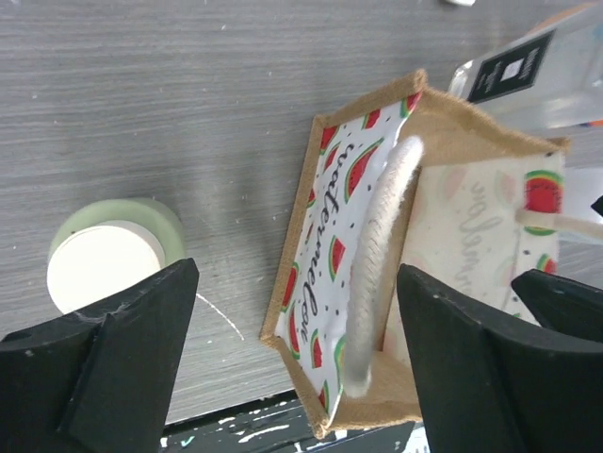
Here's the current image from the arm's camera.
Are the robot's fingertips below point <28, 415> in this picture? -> No.
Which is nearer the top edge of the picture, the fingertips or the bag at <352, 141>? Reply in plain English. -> The bag at <352, 141> is nearer the top of the picture than the fingertips.
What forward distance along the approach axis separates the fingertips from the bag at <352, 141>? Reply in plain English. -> I'd say 14.2 cm.
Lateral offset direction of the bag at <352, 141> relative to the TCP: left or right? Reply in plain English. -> Hmm, right.
